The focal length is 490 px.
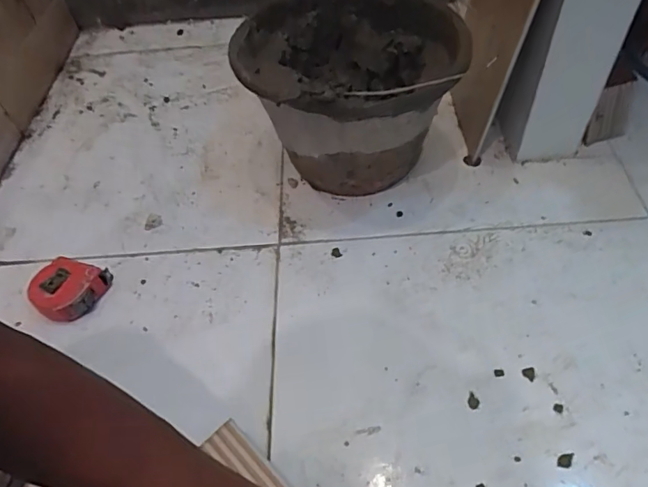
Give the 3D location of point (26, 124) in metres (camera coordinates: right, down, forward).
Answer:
(-0.500, -0.200, 0.843)

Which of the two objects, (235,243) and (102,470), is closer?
(102,470)

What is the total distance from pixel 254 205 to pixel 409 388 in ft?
1.117

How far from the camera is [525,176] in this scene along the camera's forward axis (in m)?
0.702

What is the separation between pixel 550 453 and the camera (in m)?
0.472

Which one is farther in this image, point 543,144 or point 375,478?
point 543,144

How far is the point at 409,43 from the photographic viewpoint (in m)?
0.643

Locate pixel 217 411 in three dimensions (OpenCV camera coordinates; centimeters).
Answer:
(-11.3, 18.0, 53.2)

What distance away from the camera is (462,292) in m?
0.594

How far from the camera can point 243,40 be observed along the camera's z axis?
2.011ft

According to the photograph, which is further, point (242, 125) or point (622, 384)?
point (242, 125)

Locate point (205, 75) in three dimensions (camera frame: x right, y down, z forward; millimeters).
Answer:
(-215, -308, 902)

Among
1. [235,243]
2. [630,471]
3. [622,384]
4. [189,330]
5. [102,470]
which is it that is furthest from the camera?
[235,243]

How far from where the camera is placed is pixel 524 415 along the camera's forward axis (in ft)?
1.628

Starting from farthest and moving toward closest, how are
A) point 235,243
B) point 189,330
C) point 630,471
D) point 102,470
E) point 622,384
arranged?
point 235,243, point 189,330, point 622,384, point 630,471, point 102,470

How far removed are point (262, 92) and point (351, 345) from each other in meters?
0.307

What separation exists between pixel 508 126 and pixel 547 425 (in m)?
0.438

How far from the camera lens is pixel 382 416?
1.670ft

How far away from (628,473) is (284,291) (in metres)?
0.406

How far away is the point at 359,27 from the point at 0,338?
54.4 cm

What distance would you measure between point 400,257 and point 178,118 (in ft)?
1.523

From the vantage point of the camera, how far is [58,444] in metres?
0.337

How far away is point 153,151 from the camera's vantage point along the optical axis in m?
0.795
